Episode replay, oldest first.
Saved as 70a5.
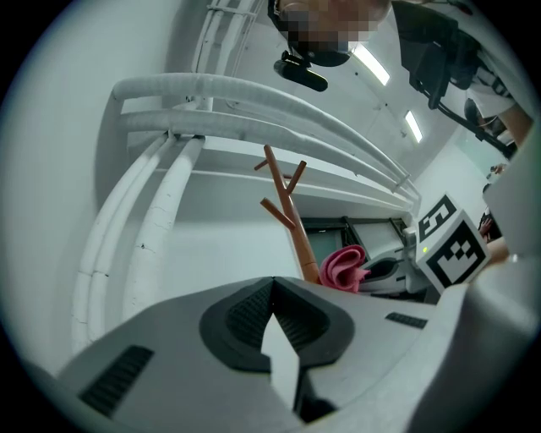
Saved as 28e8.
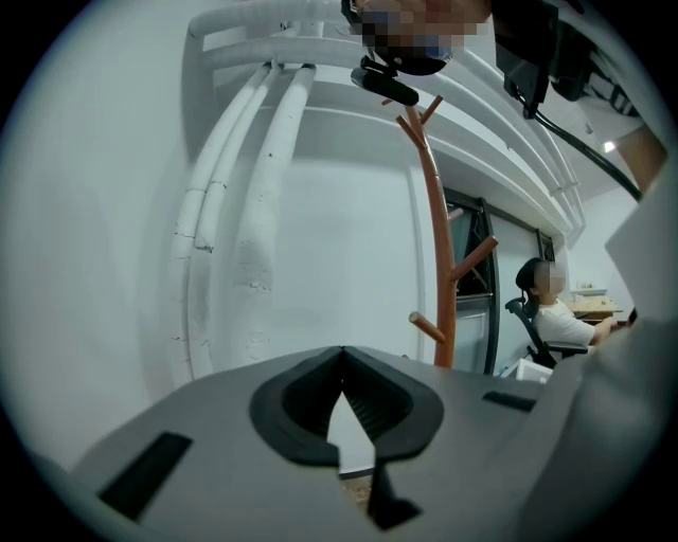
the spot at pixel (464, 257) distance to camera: 122.9 centimeters
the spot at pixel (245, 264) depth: 27.5 centimeters
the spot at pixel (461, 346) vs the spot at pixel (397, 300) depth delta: 47.4 centimeters
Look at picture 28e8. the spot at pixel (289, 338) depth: 48.9 centimeters
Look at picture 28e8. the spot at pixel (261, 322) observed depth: 28.4 centimeters
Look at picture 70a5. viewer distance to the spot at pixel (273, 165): 40.3 centimeters
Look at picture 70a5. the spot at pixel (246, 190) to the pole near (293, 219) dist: 54.2 centimeters
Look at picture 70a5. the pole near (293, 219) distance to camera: 27.6 centimeters
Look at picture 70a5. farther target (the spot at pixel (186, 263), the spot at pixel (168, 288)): The spot at pixel (186, 263)
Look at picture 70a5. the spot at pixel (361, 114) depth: 148.7 centimeters
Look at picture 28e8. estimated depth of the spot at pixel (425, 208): 61.9 centimeters
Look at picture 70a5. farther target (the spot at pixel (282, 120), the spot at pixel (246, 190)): The spot at pixel (282, 120)
